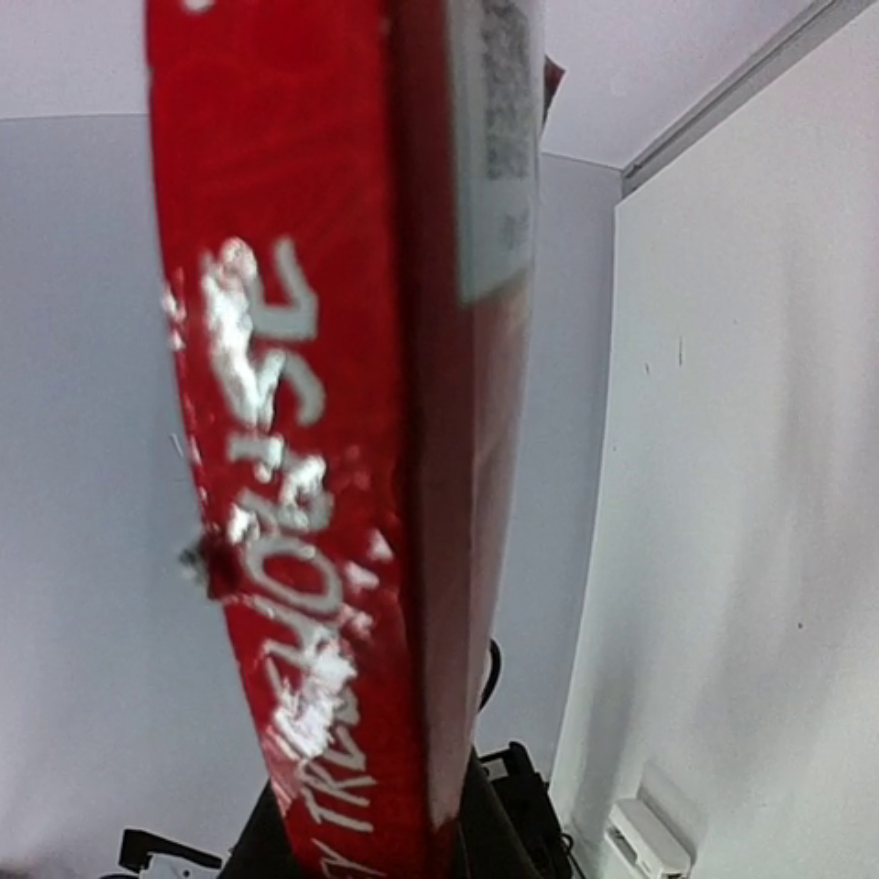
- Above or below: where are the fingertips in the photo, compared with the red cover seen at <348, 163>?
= below
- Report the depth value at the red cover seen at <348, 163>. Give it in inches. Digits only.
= 1.4
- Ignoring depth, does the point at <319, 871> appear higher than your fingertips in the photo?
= no
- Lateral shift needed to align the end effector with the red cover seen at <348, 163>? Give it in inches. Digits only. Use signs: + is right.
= -0.2
